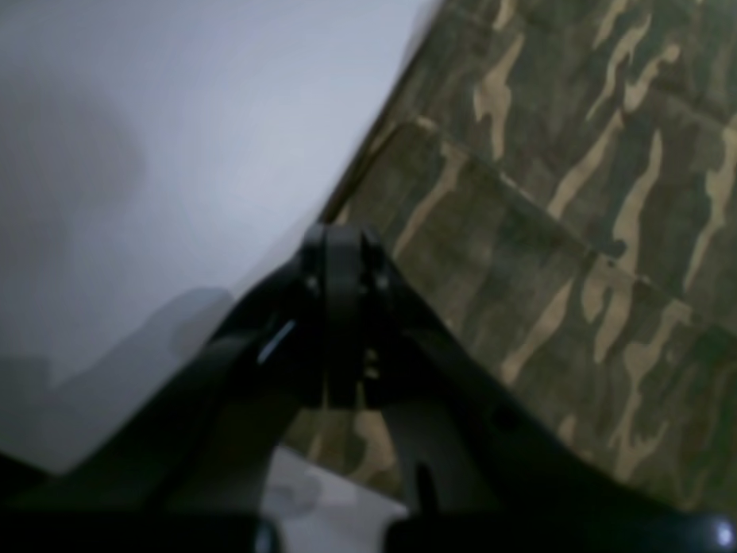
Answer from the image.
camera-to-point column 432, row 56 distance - 21.1 cm.
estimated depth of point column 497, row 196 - 20.5 cm.
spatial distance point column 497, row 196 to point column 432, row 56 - 7.5 cm.
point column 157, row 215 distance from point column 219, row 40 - 8.8 cm.
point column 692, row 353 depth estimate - 21.5 cm.
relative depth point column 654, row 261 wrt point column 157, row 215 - 3.6 cm.
